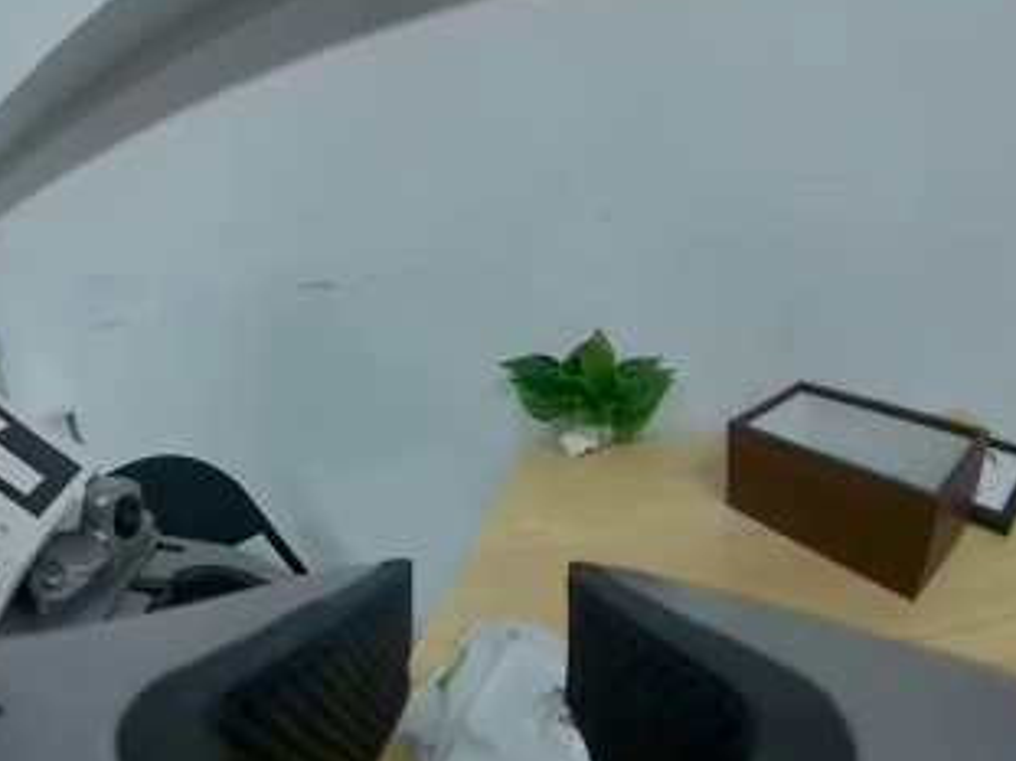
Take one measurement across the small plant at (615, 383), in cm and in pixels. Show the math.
Real size ≈ 18.2 cm
Opposite edges: (530, 411), (664, 368)
Size in the image = √((664 − 530)² + (411 − 368)²) = 141 px
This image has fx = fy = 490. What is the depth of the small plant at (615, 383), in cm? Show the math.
Depth = focal length × real size / size in the image = 490 × 18.2 / 141 = 63.2 cm
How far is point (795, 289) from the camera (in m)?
0.540
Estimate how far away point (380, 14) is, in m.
0.613
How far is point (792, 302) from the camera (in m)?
0.544
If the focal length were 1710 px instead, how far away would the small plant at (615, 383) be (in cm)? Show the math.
Depth = focal length × real size / size in the image = 1710 × 18.2 / 141 = 220.7 cm
